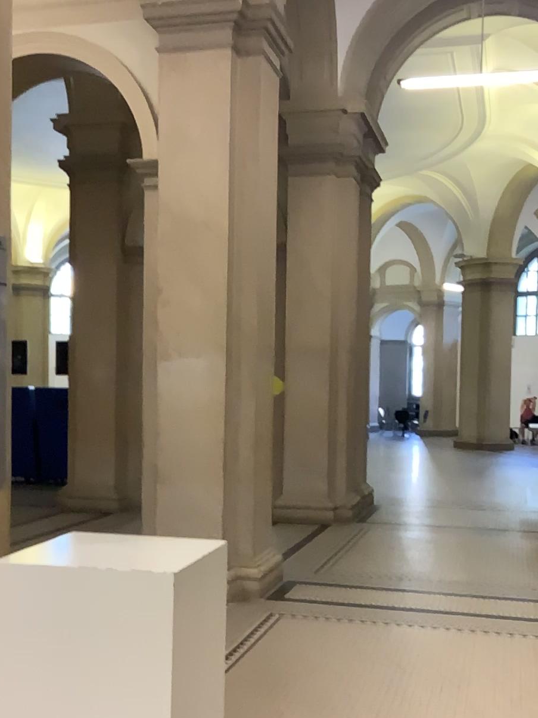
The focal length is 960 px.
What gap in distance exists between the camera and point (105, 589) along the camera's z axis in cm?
288

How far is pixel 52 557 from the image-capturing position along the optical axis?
2.94 meters

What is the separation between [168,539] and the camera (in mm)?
3020

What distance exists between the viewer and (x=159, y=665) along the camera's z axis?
9.25 feet

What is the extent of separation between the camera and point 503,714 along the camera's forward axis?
4.42 m
